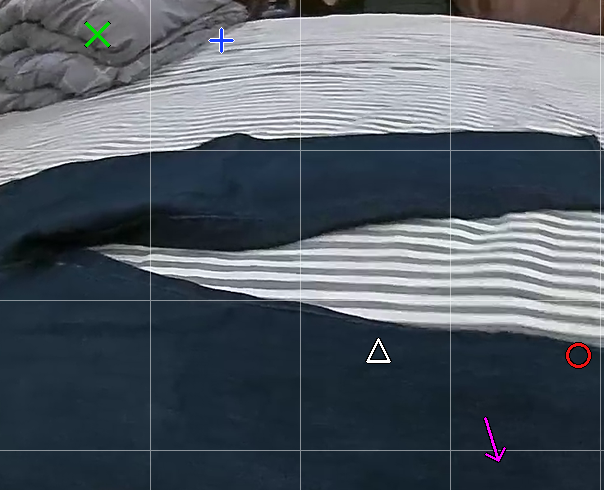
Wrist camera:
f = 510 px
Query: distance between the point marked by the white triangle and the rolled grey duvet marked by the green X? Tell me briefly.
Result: Just about 94.5 cm.
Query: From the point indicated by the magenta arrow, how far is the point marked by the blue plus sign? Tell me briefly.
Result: Just about 121.4 cm.
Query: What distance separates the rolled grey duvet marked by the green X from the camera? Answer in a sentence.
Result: It's roughly 94.4 cm from the lens.
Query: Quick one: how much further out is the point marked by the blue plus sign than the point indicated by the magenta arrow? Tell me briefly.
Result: 97.4 cm, approximately.
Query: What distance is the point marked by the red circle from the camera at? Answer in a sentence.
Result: Its depth is about 29.8 cm.
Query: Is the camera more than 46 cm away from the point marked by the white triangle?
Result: no
